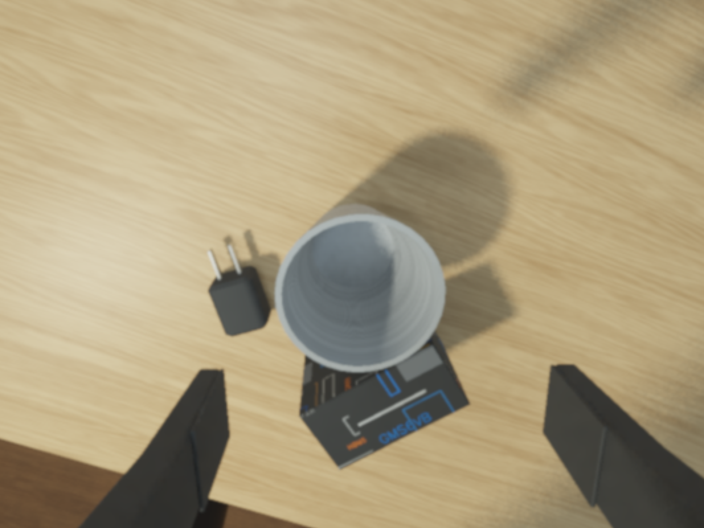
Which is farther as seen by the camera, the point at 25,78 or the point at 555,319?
the point at 555,319

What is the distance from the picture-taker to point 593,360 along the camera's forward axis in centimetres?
33.0

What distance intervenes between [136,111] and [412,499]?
326mm

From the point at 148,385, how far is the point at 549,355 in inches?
10.73

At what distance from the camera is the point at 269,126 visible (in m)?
0.271

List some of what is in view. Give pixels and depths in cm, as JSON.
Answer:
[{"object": "cup", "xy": [359, 290], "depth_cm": 29.7}, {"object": "box", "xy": [379, 401], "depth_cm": 25.3}, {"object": "charger", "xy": [238, 297], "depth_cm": 27.6}]

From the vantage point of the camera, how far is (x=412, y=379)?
0.249 metres

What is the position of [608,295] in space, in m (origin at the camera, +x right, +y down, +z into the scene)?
(0.165, 0.020, 0.315)

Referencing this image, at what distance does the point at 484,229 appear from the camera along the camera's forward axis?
297mm

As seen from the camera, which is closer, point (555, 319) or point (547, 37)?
point (547, 37)

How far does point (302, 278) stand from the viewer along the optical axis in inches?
10.31

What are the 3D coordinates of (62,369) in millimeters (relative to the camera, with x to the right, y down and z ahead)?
(-194, 71, 316)

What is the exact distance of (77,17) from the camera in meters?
0.248

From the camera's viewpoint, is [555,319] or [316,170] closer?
[316,170]

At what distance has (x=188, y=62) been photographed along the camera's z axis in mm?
258

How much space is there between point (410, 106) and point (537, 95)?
7.2 centimetres

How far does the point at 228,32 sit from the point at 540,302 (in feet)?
0.814

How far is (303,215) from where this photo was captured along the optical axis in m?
0.289
